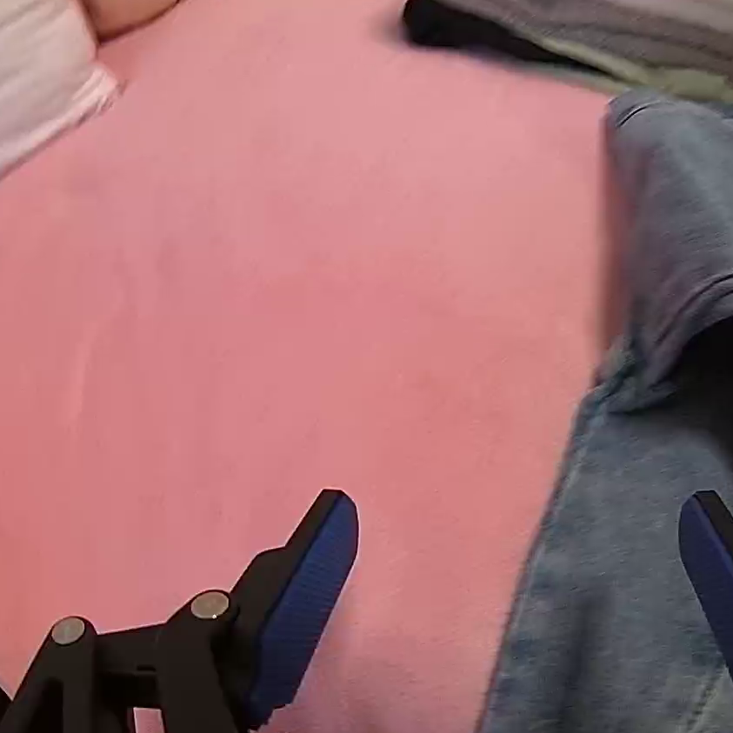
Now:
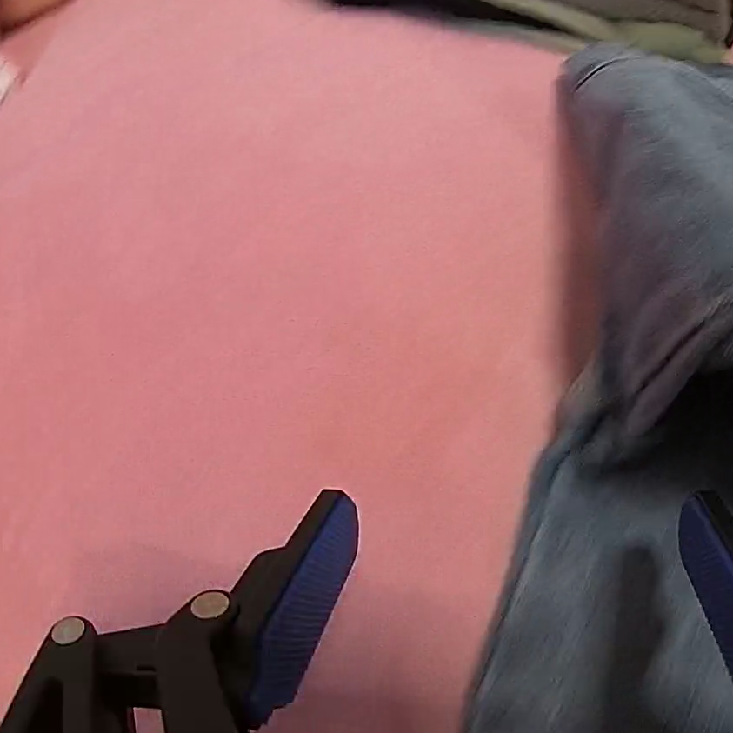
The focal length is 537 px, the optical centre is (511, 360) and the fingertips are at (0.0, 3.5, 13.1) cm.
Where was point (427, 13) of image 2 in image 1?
[495, 56]
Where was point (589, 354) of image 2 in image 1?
[619, 329]
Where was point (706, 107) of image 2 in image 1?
[719, 144]
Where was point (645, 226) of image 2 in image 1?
[662, 234]
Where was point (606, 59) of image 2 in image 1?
[641, 103]
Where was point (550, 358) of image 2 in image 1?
[591, 331]
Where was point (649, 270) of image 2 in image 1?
[664, 263]
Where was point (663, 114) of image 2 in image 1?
[681, 151]
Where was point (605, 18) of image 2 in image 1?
[645, 64]
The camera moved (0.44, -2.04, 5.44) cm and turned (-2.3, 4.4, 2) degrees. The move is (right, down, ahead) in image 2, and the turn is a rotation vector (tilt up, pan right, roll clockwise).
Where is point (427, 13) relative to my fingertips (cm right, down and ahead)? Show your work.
Match in image 1: (495, 56)
Lens distortion: too large to triangulate
Estimated depth: about 25.4 cm
Right of the camera: about -4.7 cm
Down from the camera: about -19.6 cm
Offset = (right, down, depth) - fingertips = (-4.7, -19.6, 25.4) - (0.0, 3.5, 13.1) = (-4.7, -23.1, 12.3) cm
Between the fingers? no
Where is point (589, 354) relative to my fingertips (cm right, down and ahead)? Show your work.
Match in image 1: (619, 329)
Lens distortion: small
With the camera's turn undone = (619, 329) rotated by (2.3, -4.4, -2) degrees = (575, 305)
Shift in y = 305 - 354 = -49 px
Pixels from centre = 305 - 360 = -55 px
Depth = (focal length * move down - pixels from centre * move ahead) / shift = (537 * (-2.04) - (-55) * 5.44) / (-49) = (-1095.48 - (-299.2)) / (-49) = -796.28 / (-49) = 16.3 cm
Right of the camera = (x - centre x) * depth / focal length = (589 - 511) * 16.3 / 537 = 2.4 cm
Down from the camera = (y - centre y) * depth / focal length = (354 - 360) * 16.3 / 537 = -0.2 cm
Offset = (right, down, depth) - fingertips = (2.4, -0.2, 16.3) - (0.0, 3.5, 13.1) = (2.4, -3.7, 3.2) cm
Between the fingers? no
